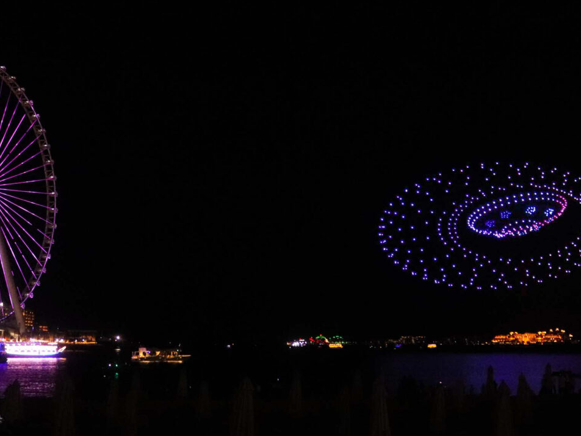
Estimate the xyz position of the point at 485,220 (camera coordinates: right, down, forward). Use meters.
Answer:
(8.16, 0.09, 36.30)

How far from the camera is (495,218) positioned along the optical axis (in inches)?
1406

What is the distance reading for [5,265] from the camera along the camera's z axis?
180 ft

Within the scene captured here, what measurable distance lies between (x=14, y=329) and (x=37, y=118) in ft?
121

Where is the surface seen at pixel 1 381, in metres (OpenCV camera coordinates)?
(-18.34, 10.40, 54.86)

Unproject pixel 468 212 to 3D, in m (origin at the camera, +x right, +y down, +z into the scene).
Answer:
(7.86, -0.25, 38.35)

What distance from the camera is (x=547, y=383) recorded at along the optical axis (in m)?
28.6

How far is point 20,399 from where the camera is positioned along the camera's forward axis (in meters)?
15.5

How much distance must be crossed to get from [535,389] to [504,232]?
683 inches

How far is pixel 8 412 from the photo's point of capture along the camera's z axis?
1511 cm

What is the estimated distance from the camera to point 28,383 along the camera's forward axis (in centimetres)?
5330

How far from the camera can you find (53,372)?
2845 inches

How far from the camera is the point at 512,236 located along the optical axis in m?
35.1

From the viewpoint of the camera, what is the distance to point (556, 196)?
35.5 m
